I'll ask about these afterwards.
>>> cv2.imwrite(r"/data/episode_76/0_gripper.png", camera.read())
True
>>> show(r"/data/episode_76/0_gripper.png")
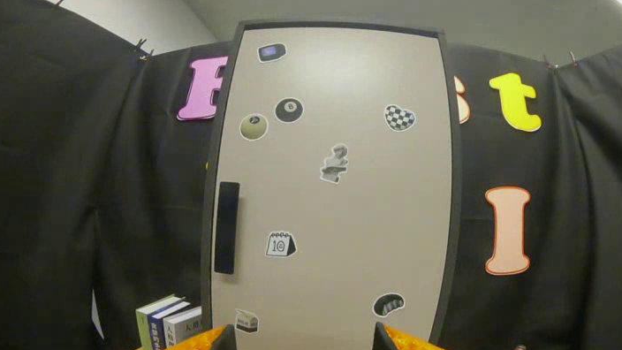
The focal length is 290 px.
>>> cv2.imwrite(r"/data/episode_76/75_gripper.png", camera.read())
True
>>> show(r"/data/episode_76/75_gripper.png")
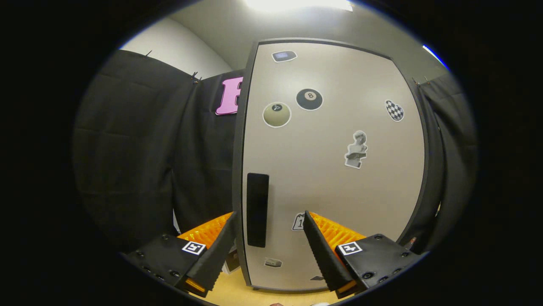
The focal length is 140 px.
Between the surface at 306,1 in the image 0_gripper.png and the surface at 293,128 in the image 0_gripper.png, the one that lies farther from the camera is the surface at 306,1 in the image 0_gripper.png.
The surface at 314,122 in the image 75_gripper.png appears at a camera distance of 7.9 inches.
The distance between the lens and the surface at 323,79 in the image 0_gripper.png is 17.3 inches.
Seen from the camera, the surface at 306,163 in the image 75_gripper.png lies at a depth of 8.0 inches.
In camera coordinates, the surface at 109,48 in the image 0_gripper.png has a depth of 39.4 inches.
